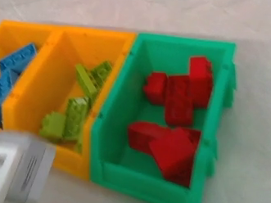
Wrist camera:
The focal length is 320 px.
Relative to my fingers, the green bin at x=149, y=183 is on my right.
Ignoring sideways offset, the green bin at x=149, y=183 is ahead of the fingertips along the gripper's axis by 16.9 cm.
